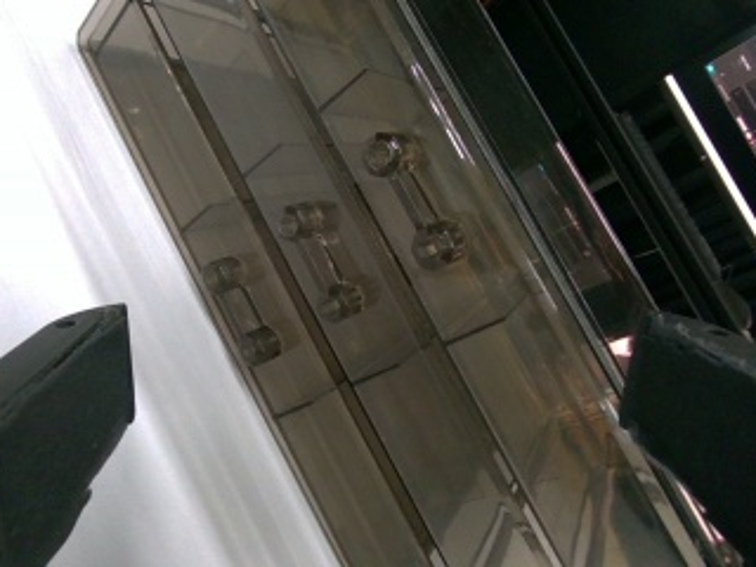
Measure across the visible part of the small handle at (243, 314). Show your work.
Real size ~ 3.5 cm
Edges: (217, 261), (267, 361)
Apparent size = sqrt((267 - 217)**2 + (361 - 261)**2) = 112 px
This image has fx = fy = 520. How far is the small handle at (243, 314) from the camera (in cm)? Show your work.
Distance = focal length * real size / apparent size = 520 * 3.5 / 112 = 16.2 cm
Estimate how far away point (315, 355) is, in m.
0.158
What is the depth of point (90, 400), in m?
0.073
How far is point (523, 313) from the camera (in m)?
0.125
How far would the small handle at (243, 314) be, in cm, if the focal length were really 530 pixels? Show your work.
Distance = focal length * real size / apparent size = 530 * 3.5 / 112 = 16.6 cm
